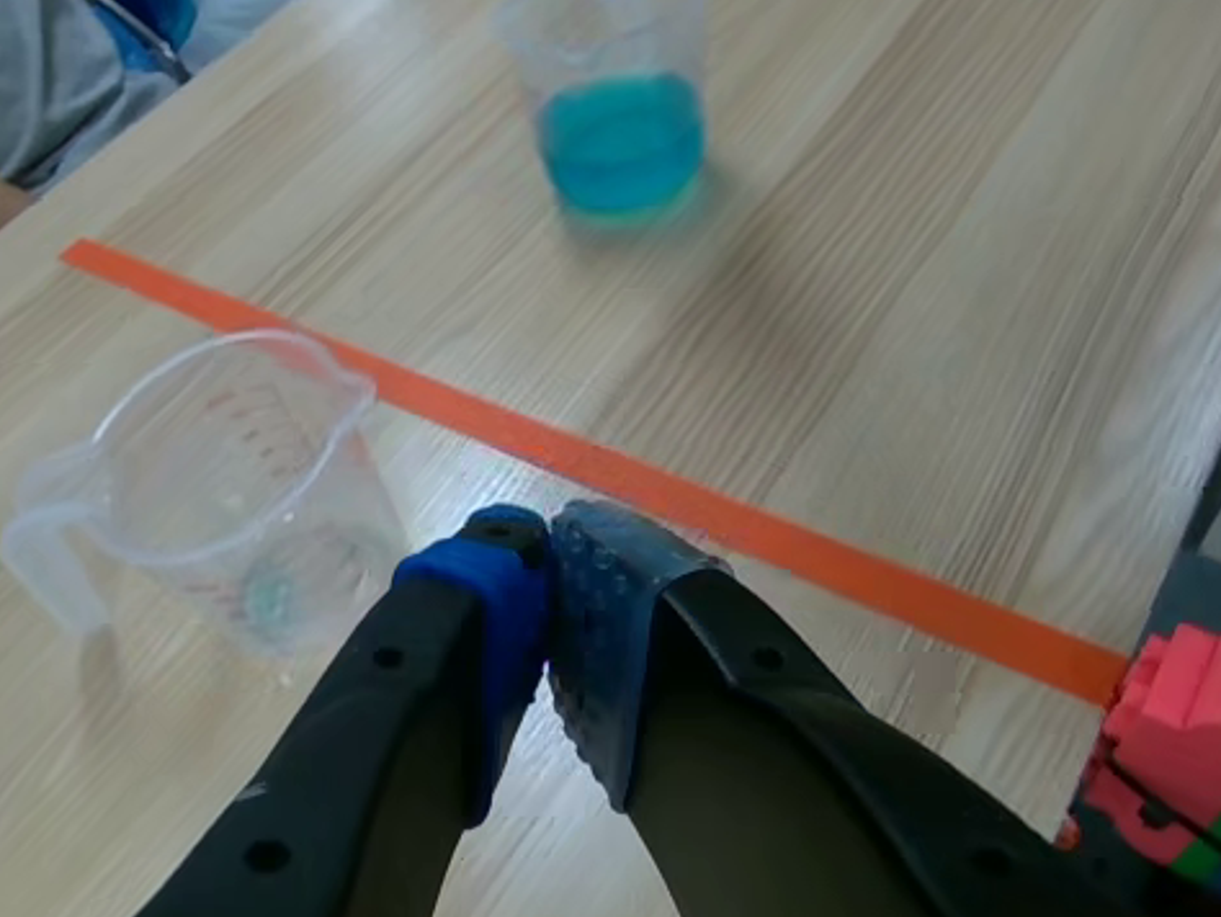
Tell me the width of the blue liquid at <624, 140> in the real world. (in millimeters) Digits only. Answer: 72
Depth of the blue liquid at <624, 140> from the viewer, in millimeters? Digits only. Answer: 442
